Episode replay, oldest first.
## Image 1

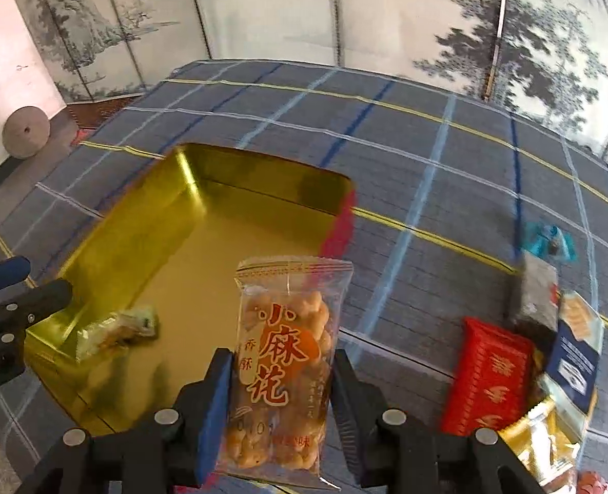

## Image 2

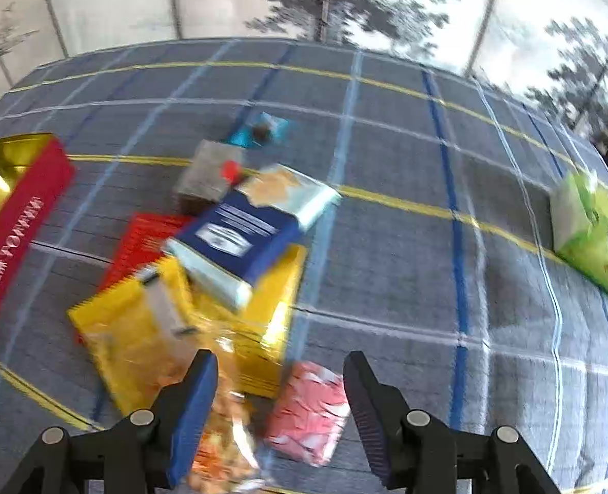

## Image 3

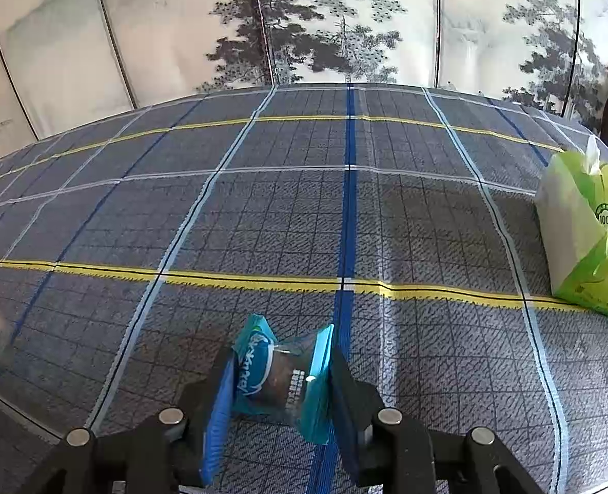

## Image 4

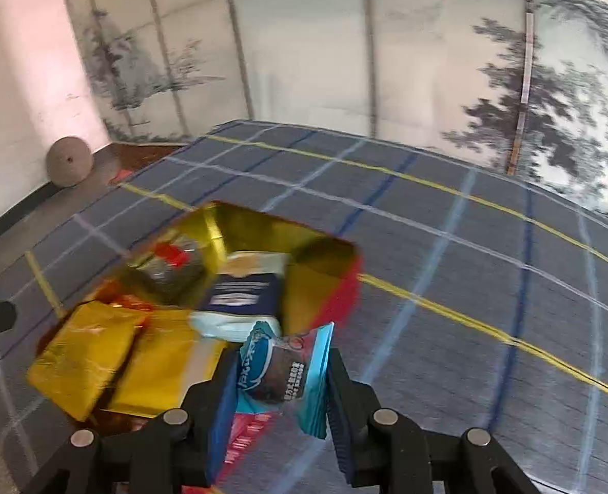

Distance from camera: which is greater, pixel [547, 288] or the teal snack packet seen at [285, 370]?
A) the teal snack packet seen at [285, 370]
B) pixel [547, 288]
B) pixel [547, 288]
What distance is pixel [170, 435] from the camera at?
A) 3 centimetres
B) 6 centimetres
B) 6 centimetres
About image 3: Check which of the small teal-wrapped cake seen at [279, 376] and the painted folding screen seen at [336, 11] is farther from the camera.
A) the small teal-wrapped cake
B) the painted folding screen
B) the painted folding screen
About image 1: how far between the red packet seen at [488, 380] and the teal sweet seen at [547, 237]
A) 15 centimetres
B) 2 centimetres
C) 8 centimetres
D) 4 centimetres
A) 15 centimetres
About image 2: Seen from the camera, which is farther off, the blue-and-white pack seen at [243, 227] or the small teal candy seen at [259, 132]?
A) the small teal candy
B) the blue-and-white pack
A) the small teal candy
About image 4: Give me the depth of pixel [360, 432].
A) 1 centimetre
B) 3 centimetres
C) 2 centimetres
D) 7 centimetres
D) 7 centimetres
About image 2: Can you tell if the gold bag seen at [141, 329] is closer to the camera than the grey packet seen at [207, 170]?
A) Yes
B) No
A) Yes
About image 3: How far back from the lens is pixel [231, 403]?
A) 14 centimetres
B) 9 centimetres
B) 9 centimetres
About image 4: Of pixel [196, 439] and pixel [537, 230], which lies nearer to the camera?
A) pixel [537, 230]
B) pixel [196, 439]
B) pixel [196, 439]
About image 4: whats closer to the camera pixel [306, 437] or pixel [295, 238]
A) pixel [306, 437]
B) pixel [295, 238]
A) pixel [306, 437]
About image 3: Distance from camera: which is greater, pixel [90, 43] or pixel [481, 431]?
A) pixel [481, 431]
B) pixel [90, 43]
B) pixel [90, 43]
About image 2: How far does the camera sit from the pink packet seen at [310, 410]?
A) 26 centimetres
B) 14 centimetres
B) 14 centimetres
